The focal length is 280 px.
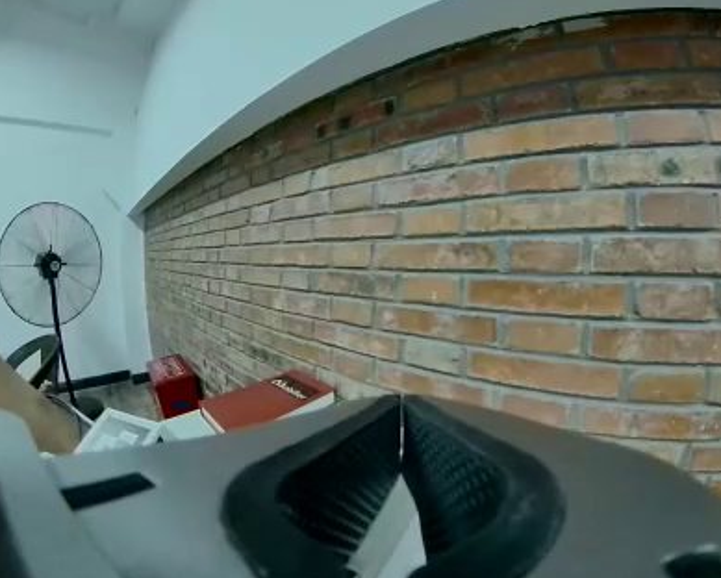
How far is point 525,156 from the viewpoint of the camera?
32.5cm

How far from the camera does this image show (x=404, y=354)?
0.50 m

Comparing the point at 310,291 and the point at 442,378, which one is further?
the point at 310,291

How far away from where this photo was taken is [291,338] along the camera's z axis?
2.363 feet

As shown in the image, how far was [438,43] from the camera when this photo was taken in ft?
1.06

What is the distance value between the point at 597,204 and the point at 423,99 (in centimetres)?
34.0

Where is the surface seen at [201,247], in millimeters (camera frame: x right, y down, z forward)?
(-662, -156, 1101)

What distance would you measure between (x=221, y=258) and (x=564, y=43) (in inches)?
43.13

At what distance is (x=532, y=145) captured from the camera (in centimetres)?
31.5

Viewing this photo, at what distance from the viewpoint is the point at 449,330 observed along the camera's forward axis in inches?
17.34

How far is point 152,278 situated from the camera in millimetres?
1825

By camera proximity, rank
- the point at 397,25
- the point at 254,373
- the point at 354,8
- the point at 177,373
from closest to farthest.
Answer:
the point at 397,25
the point at 354,8
the point at 254,373
the point at 177,373

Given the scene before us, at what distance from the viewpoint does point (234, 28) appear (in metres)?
0.61

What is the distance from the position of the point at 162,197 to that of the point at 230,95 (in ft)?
4.41

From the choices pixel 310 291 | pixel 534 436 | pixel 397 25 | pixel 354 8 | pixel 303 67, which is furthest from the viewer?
pixel 310 291

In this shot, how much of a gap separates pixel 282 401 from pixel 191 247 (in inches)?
37.03

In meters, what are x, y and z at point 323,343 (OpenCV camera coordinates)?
(-0.085, 0.124, 0.645)

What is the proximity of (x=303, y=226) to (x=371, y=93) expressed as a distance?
1.100 feet

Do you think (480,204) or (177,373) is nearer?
(480,204)

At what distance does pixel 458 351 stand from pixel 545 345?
0.449 ft

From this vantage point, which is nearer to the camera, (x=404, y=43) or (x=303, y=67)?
(x=404, y=43)

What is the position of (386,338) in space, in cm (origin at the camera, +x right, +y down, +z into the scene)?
(4.7, 9.3, 52.5)

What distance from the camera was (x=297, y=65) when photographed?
1.375ft
